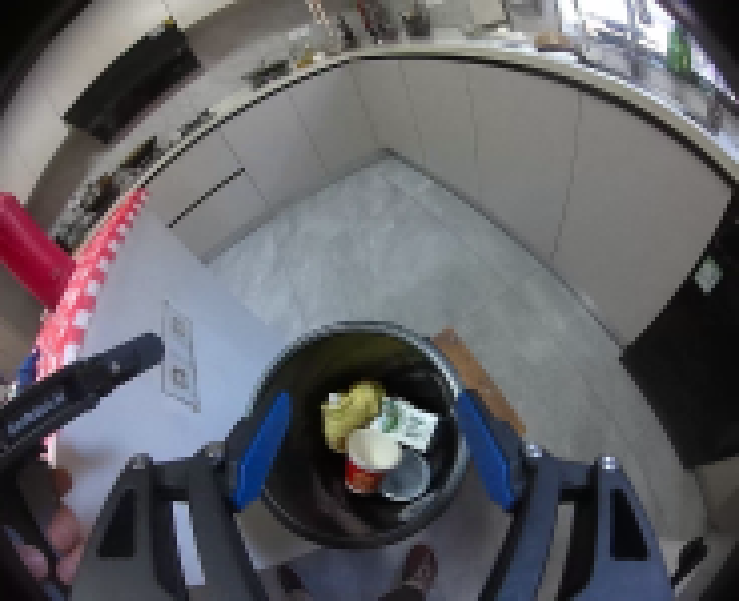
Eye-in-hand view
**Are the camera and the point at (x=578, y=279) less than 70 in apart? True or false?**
True.

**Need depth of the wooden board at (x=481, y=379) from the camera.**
The camera sees the wooden board at (x=481, y=379) at a depth of 18.9 in.

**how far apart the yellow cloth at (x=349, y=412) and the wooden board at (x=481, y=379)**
The distance of the yellow cloth at (x=349, y=412) from the wooden board at (x=481, y=379) is about 9.9 in.

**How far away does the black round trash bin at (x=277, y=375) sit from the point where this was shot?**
The camera sees the black round trash bin at (x=277, y=375) at a depth of 12.5 in.

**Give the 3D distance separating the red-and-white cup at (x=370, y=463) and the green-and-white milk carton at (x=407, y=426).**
The red-and-white cup at (x=370, y=463) and the green-and-white milk carton at (x=407, y=426) sit about 3.1 in from each other.

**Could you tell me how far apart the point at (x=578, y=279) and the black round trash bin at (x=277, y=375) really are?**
The Euclidean distance from the point at (x=578, y=279) to the black round trash bin at (x=277, y=375) measures 40.9 in.

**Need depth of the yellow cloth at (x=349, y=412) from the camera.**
The yellow cloth at (x=349, y=412) has a depth from the camera of 14.9 in.

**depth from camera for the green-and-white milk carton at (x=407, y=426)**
From the look of it, the green-and-white milk carton at (x=407, y=426) is 14.6 in from the camera.

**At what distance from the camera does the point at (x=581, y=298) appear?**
In camera coordinates, the point at (x=581, y=298) has a depth of 34.3 in.

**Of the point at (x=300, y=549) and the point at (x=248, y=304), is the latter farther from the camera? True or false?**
True.

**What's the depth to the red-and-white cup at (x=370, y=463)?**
The red-and-white cup at (x=370, y=463) is at a depth of 12.5 in.

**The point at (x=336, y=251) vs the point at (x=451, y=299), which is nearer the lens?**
The point at (x=336, y=251) and the point at (x=451, y=299) differ in depth, and the closer of them is the point at (x=451, y=299).

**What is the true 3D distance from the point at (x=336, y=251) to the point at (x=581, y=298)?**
The distance from the point at (x=336, y=251) to the point at (x=581, y=298) is 45.3 in.

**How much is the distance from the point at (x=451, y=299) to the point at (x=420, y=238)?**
Measured point to point, the point at (x=451, y=299) and the point at (x=420, y=238) are 14.7 in apart.

